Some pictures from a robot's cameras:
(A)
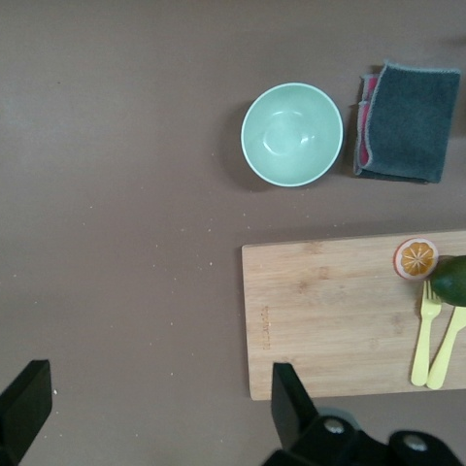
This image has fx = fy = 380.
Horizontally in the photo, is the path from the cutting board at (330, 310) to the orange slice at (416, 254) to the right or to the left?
Right
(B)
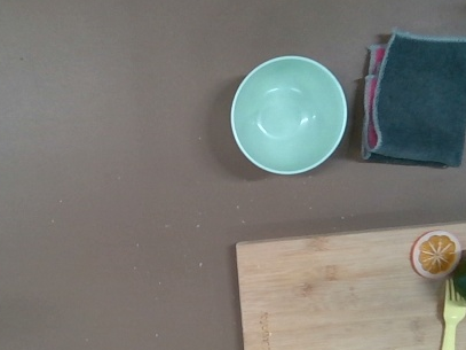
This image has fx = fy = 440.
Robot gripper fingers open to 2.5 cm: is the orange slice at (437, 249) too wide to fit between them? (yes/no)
Yes
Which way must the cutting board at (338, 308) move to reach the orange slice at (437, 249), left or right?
Right
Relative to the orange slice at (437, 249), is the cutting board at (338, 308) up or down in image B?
Down
